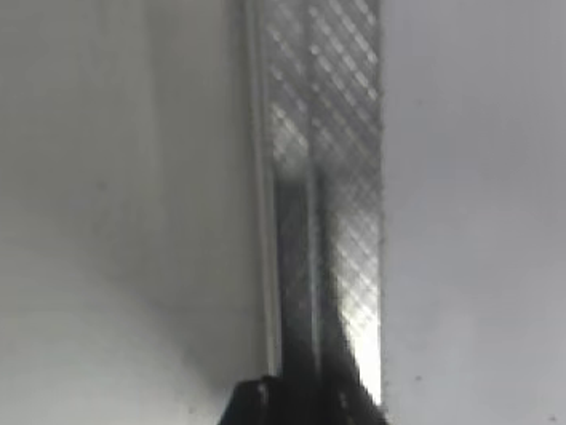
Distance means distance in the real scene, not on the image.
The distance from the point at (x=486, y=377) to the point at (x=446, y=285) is 2 cm.
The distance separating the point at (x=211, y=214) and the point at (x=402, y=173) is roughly 3 cm.
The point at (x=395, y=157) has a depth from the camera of 11 cm.
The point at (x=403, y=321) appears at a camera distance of 12 cm.
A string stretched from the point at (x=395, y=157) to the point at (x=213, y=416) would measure 5 cm.
